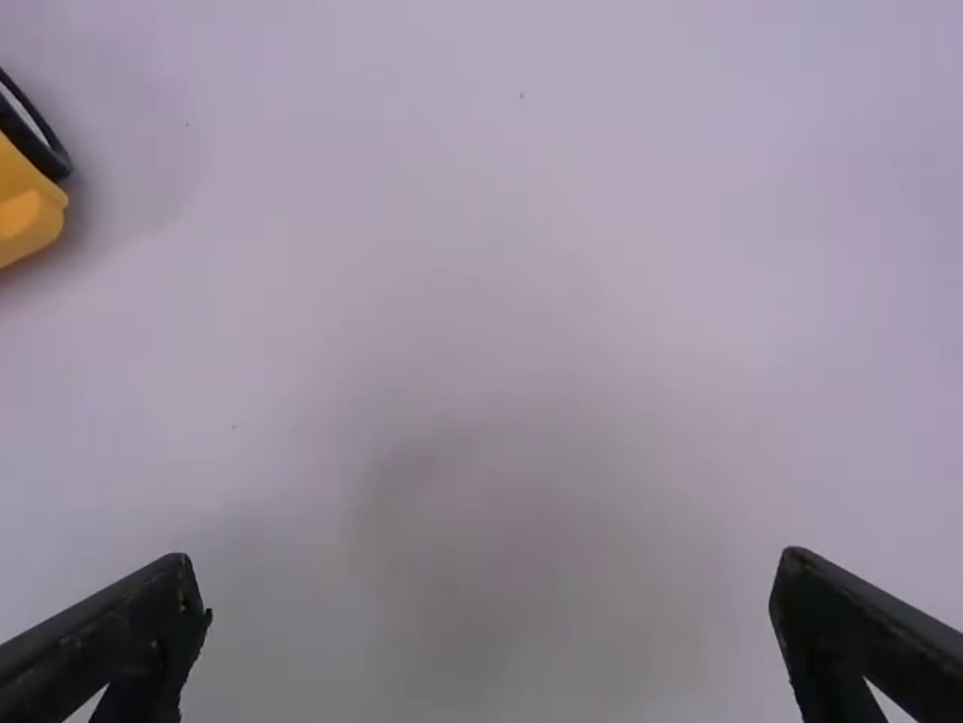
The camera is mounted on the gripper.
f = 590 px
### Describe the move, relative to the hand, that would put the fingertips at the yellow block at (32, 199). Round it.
Left by 3 inches, up by 2 inches and forward by 2 inches

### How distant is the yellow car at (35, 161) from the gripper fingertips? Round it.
4 inches

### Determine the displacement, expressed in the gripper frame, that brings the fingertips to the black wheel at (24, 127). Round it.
Left by 3 inches, up by 3 inches and forward by 2 inches

